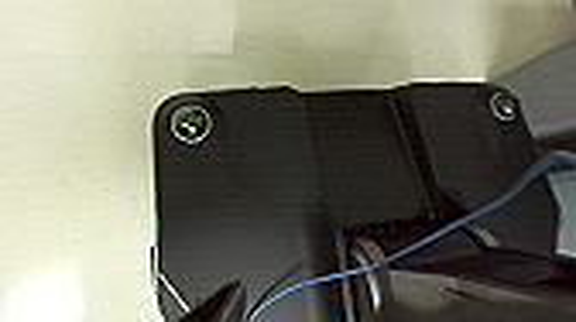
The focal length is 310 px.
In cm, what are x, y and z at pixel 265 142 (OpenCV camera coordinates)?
(-3.2, -2.8, 45.2)

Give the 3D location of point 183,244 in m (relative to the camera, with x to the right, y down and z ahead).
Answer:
(-0.134, 0.108, 0.401)

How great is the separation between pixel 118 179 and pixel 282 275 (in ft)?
1.513

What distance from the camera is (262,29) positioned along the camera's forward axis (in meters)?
0.799

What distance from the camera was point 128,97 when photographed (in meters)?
0.699

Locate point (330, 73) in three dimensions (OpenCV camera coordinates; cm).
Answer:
(11.3, -23.1, 82.0)

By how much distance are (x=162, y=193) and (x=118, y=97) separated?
39.9 cm

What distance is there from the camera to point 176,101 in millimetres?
440

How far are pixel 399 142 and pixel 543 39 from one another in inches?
35.28

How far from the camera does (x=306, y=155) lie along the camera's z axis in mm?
454

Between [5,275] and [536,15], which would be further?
[536,15]

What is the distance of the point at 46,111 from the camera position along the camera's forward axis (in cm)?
66.3

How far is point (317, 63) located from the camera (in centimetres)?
81.7

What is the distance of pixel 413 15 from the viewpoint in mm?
919

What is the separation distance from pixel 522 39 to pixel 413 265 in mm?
1061

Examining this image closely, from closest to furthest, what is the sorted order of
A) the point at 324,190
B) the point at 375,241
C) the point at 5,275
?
1. the point at 375,241
2. the point at 324,190
3. the point at 5,275

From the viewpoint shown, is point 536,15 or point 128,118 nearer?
point 128,118

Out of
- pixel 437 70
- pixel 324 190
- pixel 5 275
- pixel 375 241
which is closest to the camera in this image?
pixel 375 241

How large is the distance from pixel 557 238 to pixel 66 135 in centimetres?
94.5

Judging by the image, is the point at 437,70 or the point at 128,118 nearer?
the point at 128,118

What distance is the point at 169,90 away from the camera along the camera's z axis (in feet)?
2.356

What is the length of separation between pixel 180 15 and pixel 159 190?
531 mm

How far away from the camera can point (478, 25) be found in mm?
971
